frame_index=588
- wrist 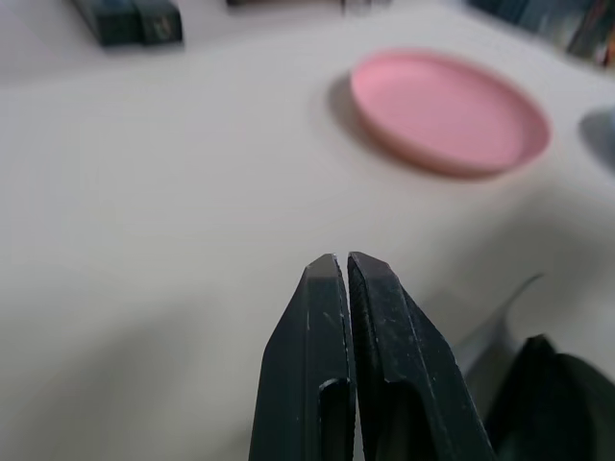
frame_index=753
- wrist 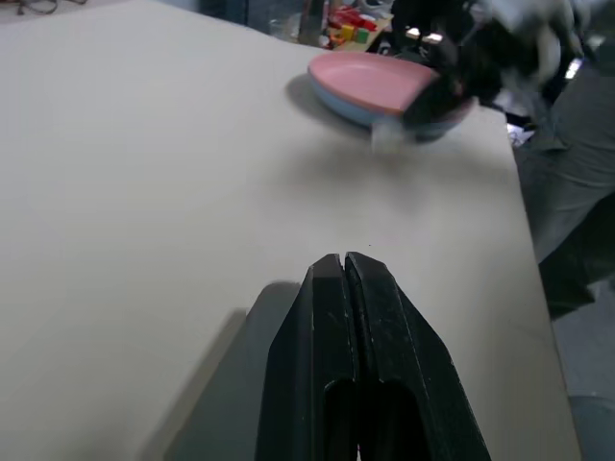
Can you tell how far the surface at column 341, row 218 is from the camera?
269 millimeters
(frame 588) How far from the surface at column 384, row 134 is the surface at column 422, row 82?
141 millimeters
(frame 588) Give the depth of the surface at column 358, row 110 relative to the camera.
329 millimeters
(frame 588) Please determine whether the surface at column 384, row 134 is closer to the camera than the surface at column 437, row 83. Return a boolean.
true
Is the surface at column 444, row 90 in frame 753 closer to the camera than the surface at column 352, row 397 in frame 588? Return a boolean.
false
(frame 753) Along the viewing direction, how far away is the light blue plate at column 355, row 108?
370 millimeters
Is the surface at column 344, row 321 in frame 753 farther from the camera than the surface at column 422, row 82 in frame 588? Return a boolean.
false
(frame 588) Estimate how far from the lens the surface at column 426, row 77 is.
409 millimeters
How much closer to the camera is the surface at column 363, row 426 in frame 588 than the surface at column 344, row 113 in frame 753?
316 millimeters
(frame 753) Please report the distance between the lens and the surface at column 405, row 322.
67 millimeters
